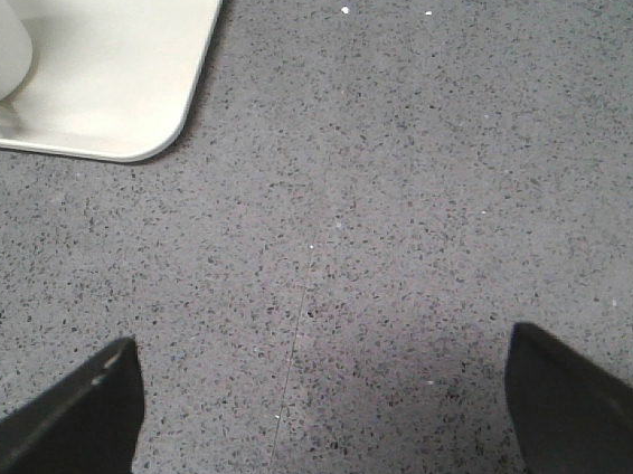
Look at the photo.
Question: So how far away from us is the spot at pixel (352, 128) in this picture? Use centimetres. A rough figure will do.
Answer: Close to 34 cm.

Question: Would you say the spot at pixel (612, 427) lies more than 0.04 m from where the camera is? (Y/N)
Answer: Y

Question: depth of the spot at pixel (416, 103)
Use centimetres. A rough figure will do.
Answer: I'd say 35 cm.

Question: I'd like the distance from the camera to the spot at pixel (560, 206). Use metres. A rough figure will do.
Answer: 0.31 m.

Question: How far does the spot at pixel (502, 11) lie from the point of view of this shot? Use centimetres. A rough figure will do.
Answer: The spot at pixel (502, 11) sits about 37 cm away.

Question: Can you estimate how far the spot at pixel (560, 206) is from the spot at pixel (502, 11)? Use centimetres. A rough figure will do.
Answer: The distance is about 15 cm.

